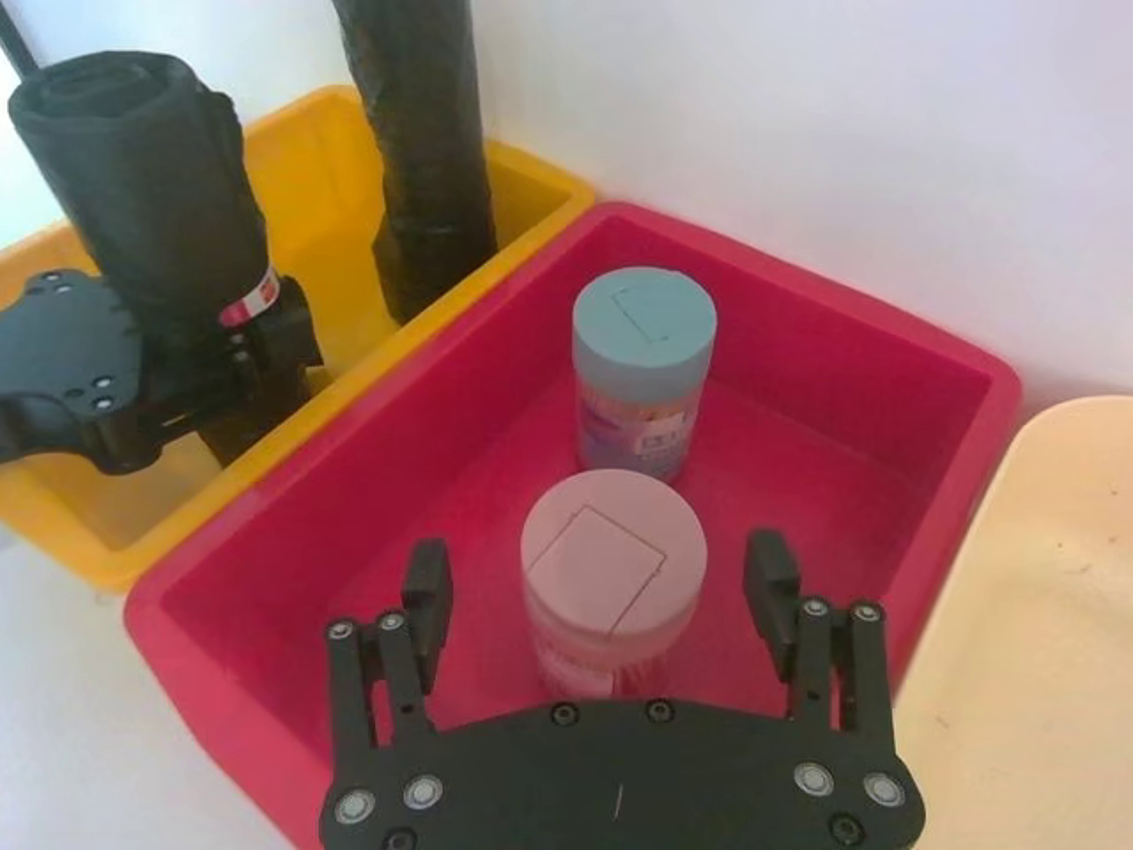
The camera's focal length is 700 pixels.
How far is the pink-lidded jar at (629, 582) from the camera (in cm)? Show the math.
Physical span ≈ 4.5 cm
Edge pixels: (523, 582), (703, 582)
Span in pixels = 703 − 523 = 180 px
Distance from the camera = focal length × physical span ÷ span in pixels = 700 × 4.5 ÷ 180 = 17.5 cm
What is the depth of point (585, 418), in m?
0.262
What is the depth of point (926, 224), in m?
0.236
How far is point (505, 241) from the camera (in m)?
0.344
